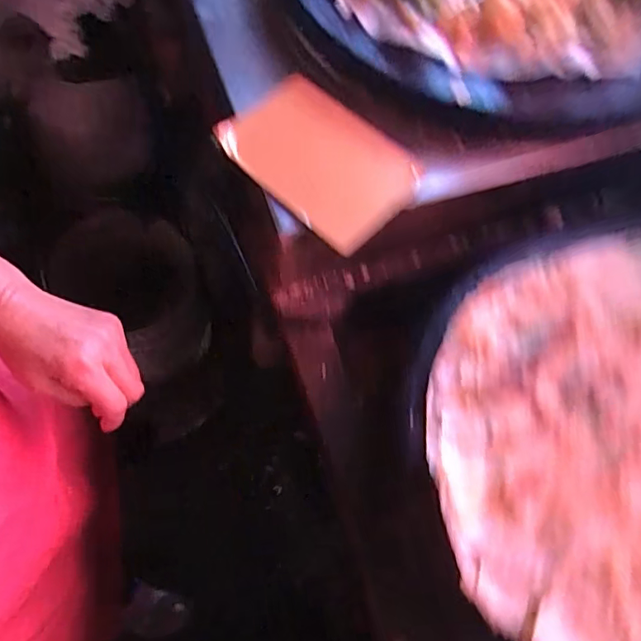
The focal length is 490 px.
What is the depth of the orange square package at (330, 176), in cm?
36.9
